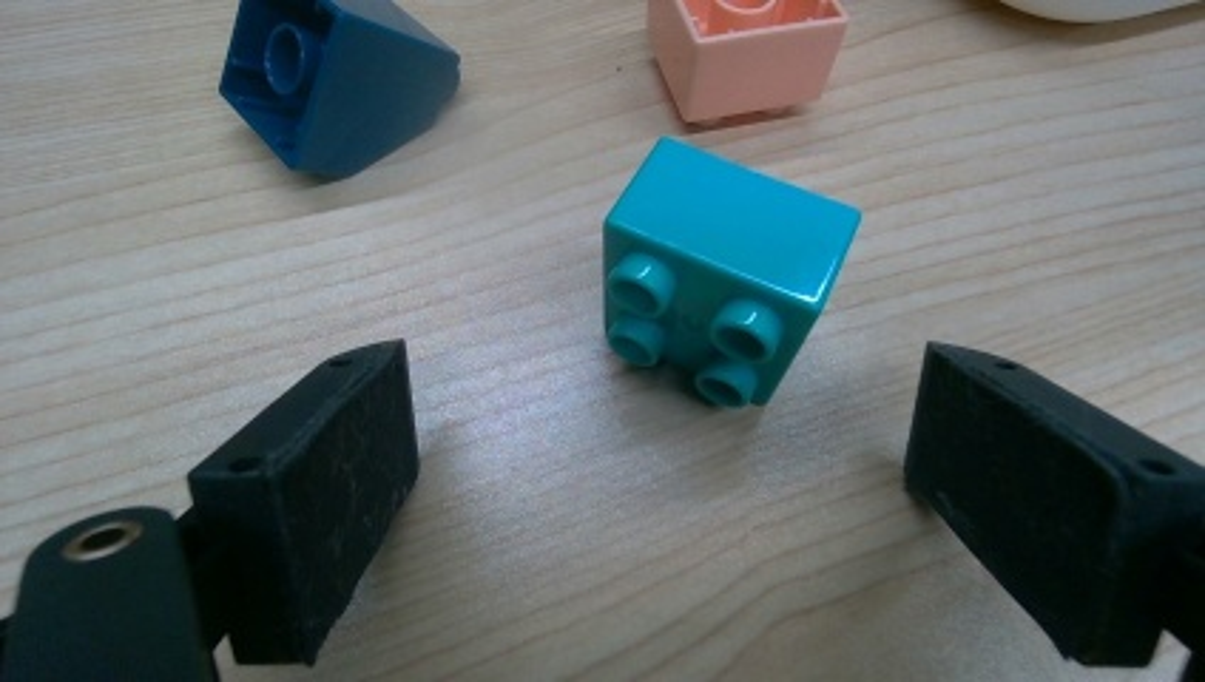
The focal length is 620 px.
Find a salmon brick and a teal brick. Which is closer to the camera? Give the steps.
Salmon brick: at (746, 49), depth: about 12.0 cm
Teal brick: at (726, 268), depth: about 8.2 cm
Compare the depths: 8.2 < 12.0
Closer to the camera: teal brick
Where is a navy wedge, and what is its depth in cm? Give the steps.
Pixel: (333, 78)
Endpoints: (220, 90), (456, 90)
Size in pixels = 456 - 220 = 236 px
True size: about 4.7 cm
Distance from the camera = focal length * true size / size in pixels = 620 * 4.7 / 236 = 12.3 cm
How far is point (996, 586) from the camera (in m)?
0.09
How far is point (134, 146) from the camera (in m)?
0.14
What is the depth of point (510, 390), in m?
0.11
